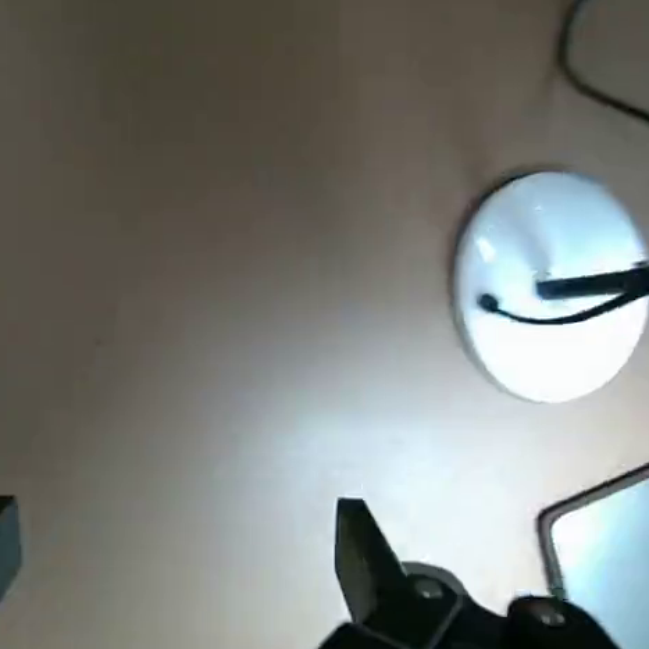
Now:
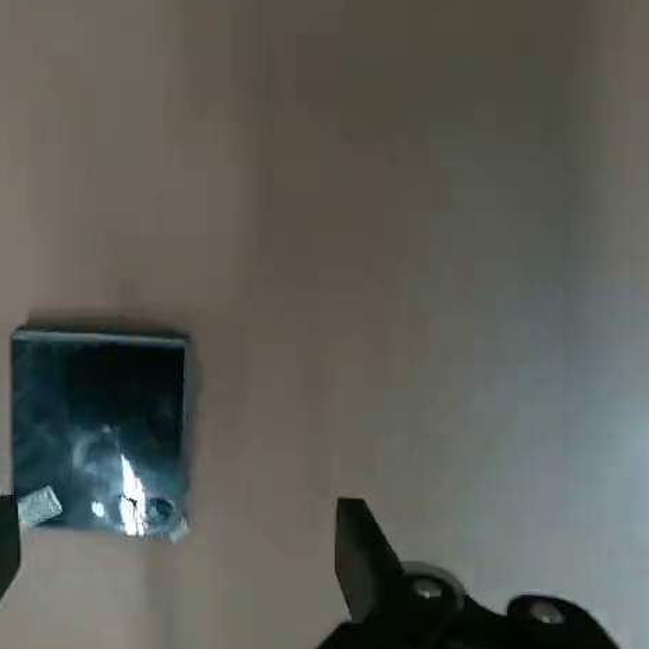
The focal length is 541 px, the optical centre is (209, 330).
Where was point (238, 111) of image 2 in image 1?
out of view
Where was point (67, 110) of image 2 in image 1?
out of view
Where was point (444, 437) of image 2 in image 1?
out of view
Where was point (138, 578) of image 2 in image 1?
out of view
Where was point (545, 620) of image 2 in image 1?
on the gripper
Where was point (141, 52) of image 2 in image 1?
out of view
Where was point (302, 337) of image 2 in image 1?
out of view
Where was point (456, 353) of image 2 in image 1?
out of view
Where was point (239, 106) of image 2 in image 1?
out of view
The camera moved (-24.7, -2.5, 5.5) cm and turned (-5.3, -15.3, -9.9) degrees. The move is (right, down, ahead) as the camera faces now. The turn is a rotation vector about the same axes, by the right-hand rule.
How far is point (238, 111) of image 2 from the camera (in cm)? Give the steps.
In image 1: out of view, so can't triangulate
Depth by eye ≈ 21.1 cm
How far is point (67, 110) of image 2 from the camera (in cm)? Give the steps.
In image 1: out of view, so can't triangulate
Depth by eye ≈ 21.3 cm
